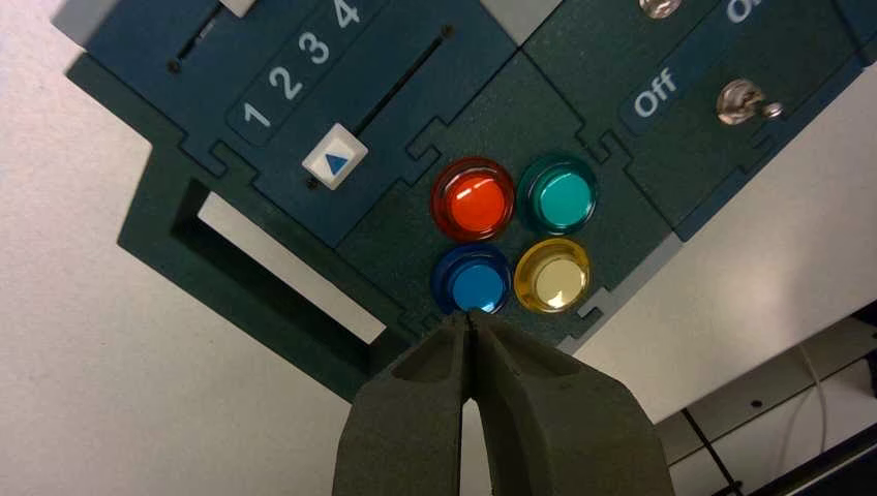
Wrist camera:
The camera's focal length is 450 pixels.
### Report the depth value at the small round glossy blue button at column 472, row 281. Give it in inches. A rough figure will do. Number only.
7

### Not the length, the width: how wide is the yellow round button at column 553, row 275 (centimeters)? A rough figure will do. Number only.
3

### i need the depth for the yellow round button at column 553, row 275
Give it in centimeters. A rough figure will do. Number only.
18

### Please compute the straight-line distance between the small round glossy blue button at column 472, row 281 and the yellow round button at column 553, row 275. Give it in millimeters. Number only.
33

